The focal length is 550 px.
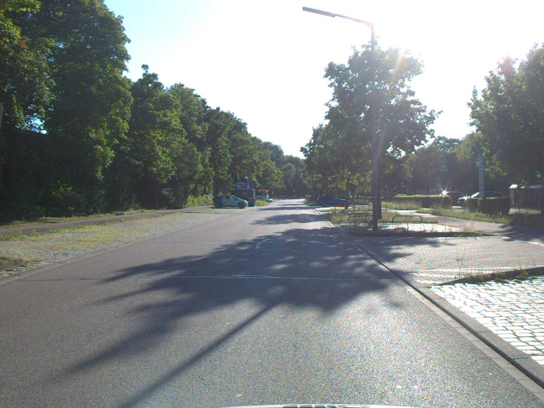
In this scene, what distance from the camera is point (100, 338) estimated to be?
5.98m

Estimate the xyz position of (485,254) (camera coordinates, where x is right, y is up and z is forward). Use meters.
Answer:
(5.16, -1.17, 13.08)

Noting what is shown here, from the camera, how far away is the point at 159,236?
21485 millimetres

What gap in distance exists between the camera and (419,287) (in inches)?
358

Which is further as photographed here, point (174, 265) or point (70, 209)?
point (70, 209)

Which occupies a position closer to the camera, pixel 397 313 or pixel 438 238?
pixel 397 313

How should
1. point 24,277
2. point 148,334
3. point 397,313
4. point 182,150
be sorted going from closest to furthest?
point 148,334 → point 397,313 → point 24,277 → point 182,150

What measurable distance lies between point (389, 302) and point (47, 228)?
20862 millimetres

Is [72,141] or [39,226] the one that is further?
[72,141]

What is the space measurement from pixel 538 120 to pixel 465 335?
27.2m

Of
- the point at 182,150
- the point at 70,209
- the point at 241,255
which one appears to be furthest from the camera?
the point at 182,150

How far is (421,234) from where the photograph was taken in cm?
1938

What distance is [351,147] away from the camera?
30.8 metres

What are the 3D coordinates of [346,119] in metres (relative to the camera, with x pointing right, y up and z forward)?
(4.29, 4.65, 31.50)

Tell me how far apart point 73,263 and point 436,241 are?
34.2 ft

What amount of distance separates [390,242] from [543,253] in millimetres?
5118

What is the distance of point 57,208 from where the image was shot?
3152 centimetres

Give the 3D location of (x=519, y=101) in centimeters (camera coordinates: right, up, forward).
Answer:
(1354, 535, 2946)

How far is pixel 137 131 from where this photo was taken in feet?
150

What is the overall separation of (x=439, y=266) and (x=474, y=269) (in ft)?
3.01

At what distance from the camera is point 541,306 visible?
7317 millimetres

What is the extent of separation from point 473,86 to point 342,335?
1543 inches

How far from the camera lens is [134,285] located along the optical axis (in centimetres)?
951
